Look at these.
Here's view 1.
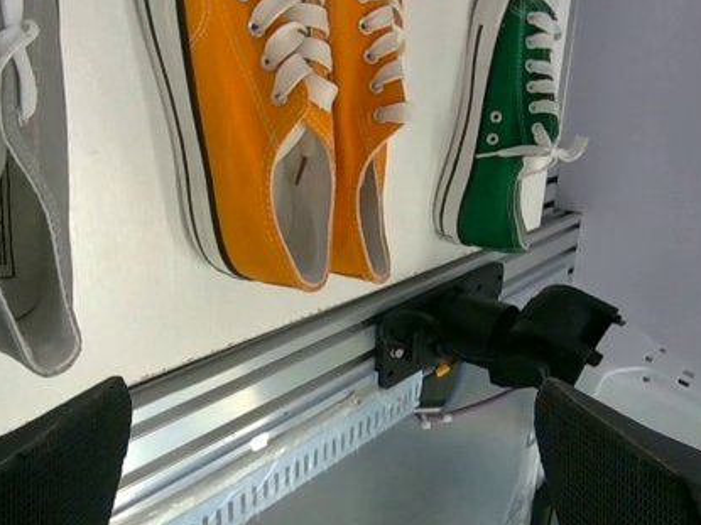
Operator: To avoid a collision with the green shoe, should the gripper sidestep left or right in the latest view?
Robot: left
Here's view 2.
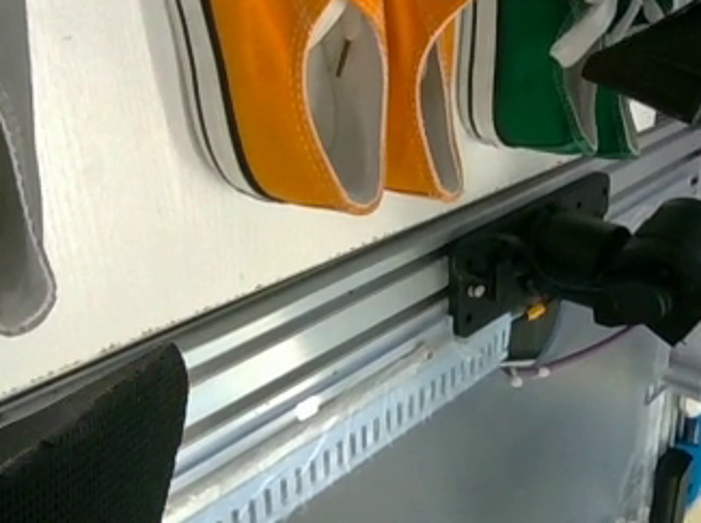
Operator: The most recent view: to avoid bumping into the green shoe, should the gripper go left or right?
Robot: left
